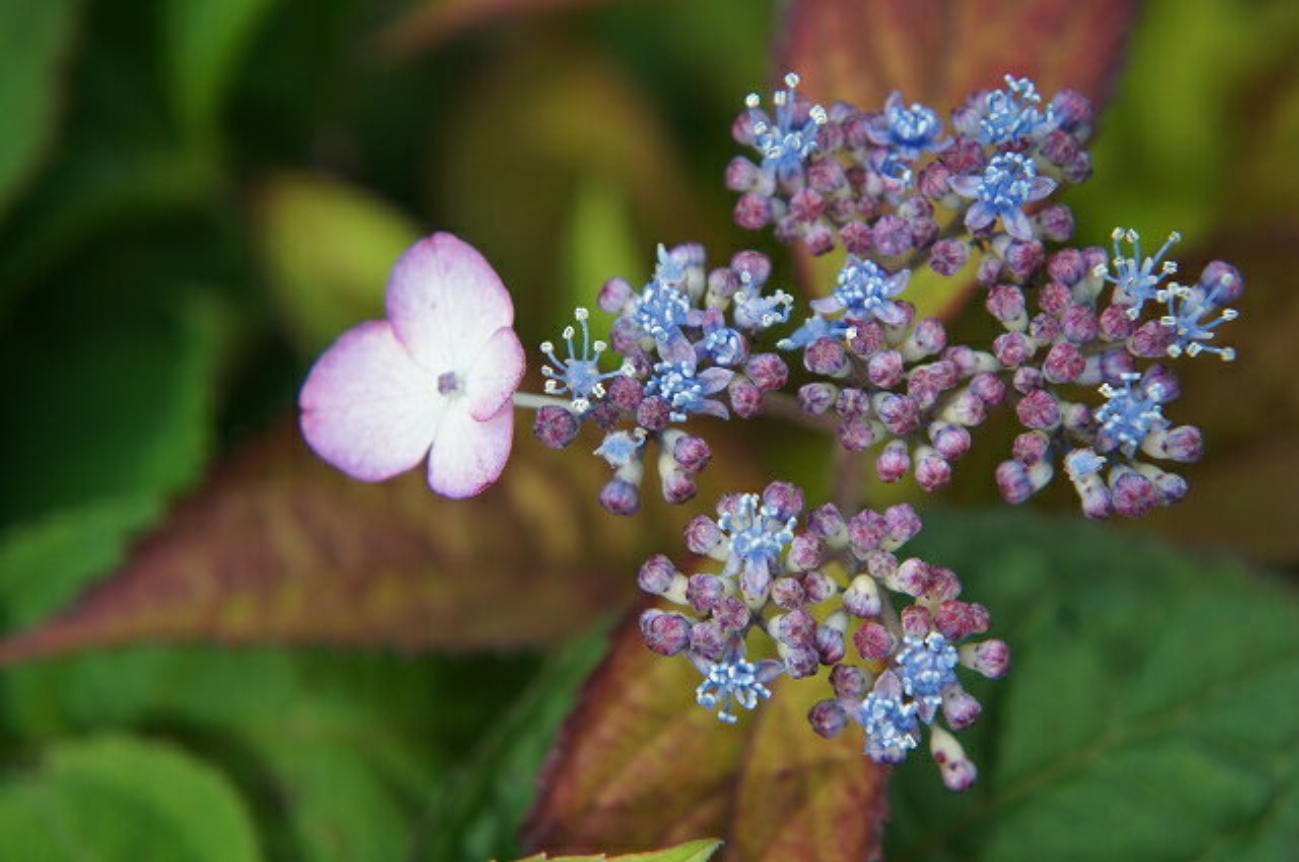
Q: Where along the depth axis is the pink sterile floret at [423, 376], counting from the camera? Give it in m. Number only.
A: 0.207
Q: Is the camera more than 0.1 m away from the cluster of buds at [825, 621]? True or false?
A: true
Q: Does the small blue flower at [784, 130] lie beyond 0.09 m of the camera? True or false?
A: true
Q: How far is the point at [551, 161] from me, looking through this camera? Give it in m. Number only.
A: 0.310
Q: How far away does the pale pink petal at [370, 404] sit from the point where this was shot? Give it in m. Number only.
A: 0.207
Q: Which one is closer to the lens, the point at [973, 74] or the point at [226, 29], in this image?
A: point at [973, 74]
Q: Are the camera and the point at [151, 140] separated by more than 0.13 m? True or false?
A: true
